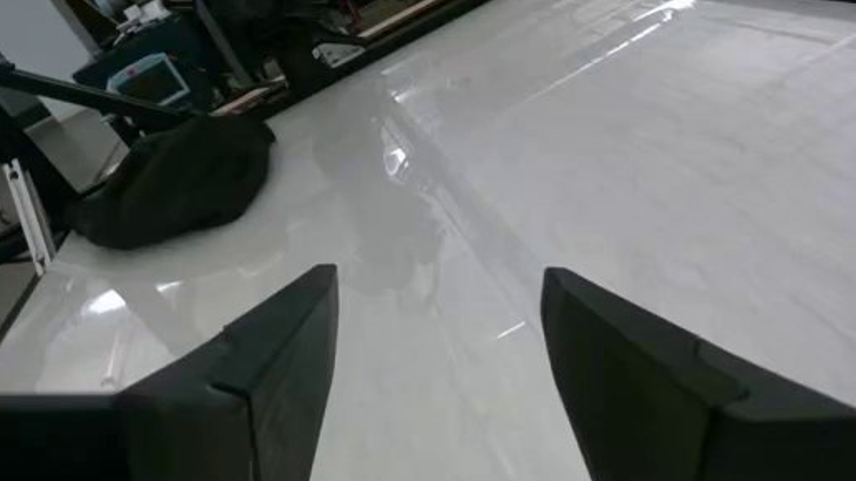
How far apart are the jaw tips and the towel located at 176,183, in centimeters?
43.4cm
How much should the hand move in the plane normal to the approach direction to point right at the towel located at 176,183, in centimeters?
left by 21.0cm; down by 10.8cm
